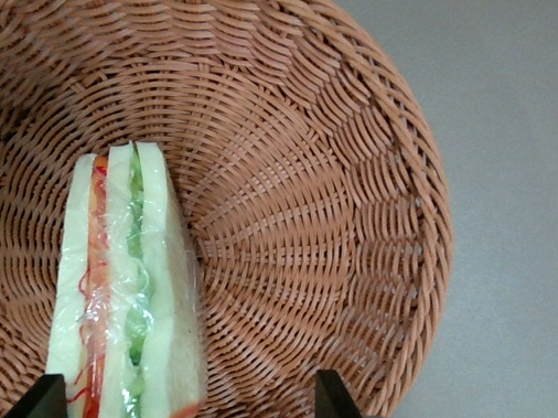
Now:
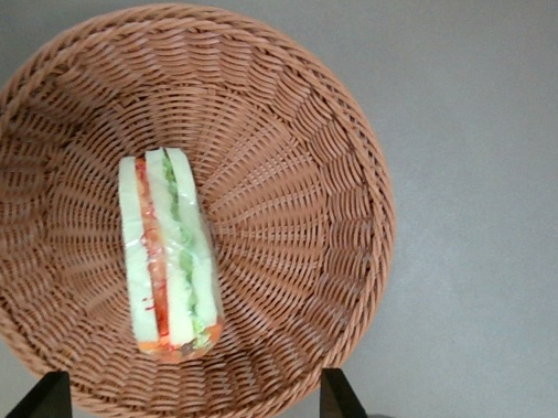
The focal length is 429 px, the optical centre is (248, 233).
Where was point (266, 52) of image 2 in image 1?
[280, 7]
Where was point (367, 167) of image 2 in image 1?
[418, 170]
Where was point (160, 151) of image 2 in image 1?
[129, 148]
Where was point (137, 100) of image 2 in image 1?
[103, 78]
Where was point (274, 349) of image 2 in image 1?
[282, 404]
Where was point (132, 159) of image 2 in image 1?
[92, 158]
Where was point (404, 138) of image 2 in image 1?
[453, 132]
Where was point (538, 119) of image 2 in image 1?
out of view
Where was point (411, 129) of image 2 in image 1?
[464, 121]
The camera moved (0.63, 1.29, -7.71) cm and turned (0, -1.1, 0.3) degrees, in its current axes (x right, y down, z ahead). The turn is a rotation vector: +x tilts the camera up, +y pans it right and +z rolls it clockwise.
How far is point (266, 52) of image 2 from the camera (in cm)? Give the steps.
Match in image 1: (280, 7)
Lens distortion: small
Corrected for the turn = (280, 7) rotated by (0, 1.1, -0.3) degrees = (287, 6)
Disparity in y = 6 - 52 = -46 px
Pixels from centre = 6 - 233 = -227 px
Depth = (focal length * move down - pixels from centre * move ahead) / disparity = (429 * 1.29 - (-227) * (-7.71)) / (-46) = (553.41 - 1750.17) / (-46) = -1196.76 / (-46) = 26.0 cm
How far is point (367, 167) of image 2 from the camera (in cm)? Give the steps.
Match in image 1: (418, 170)
Lens distortion: small
Corrected for the turn = (418, 170) rotated by (0, 1.1, -0.3) degrees = (427, 169)
Disparity in x = 427 - 367 = 60 px
Pixels from centre = 427 - 248 = 179 px
Depth = (focal length * move right - pixels from centre * move ahead) / disparity = (429 * 0.63 - 179 * (-7.71)) / 60 = (270.27 - (-1380.09)) / 60 = 1650.36 / 60 = 27.5 cm
